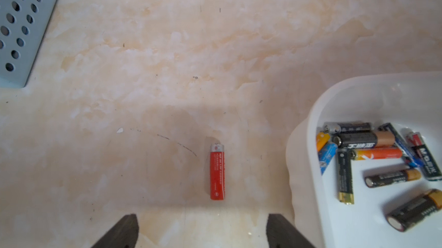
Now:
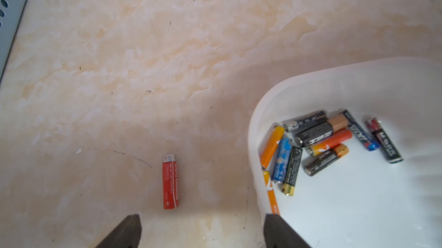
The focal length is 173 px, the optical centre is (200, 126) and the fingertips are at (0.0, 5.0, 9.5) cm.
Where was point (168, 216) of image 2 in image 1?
[212, 207]
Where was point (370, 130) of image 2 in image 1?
[410, 144]
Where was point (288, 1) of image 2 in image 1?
[345, 2]
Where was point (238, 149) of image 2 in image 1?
[286, 146]
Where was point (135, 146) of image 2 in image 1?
[180, 131]
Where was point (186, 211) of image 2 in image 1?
[231, 204]
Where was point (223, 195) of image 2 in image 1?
[270, 192]
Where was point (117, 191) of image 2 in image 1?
[159, 175]
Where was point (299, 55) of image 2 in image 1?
[354, 58]
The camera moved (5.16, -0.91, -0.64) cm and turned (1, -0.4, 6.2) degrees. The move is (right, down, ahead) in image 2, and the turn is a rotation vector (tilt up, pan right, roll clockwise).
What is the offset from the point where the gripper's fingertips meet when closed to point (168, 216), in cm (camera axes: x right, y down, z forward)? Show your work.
In image 1: (212, 207)
Lens distortion: small
Without the rotation = (212, 207) rotated by (-1, 0.4, -6.2) degrees = (222, 209)
Parallax in x = 222 − 168 = 54 px
Pixels from centre = 222 − 200 = 22 px
Depth = (focal length × move right − pixels from centre × move ahead) / parallax = (173 × 5.16 − 22 × (-0.64)) / 54 = (892.68 − (-14.08)) / 54 = 906.76 / 54 = 16.8 cm
Right of the camera ≈ -3.1 cm
Down from the camera ≈ 8.3 cm
From the fingertips = (right, down, depth) − fingertips = (-3.1, 8.3, 16.8) − (0.0, 5.0, 9.5) = (-3.1, 3.3, 7.3) cm
If I closed now, would that point be between the fingertips? no
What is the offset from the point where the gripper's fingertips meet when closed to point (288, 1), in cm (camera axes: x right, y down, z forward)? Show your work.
In image 1: (345, 2)
Lens distortion: small
Without the rotation = (345, 2) rotated by (-1, 0.4, -6.2) degrees = (331, -9)
Parallax in x = 331 − 288 = 43 px
Pixels from centre = 331 − 200 = 131 px
Depth = (focal length × move right − pixels from centre × move ahead) / parallax = (173 × 5.16 − 131 × (-0.64)) / 43 = (892.68 − (-83.84)) / 43 = 976.52 / 43 = 22.7 cm
Right of the camera ≈ 11.7 cm
Down from the camera ≈ -15.4 cm
From the fingertips = (right, down, depth) − fingertips = (11.7, -15.4, 22.7) − (0.0, 5.0, 9.5) = (11.7, -20.4, 13.2) cm
If I closed now, would that point be between the fingertips? no
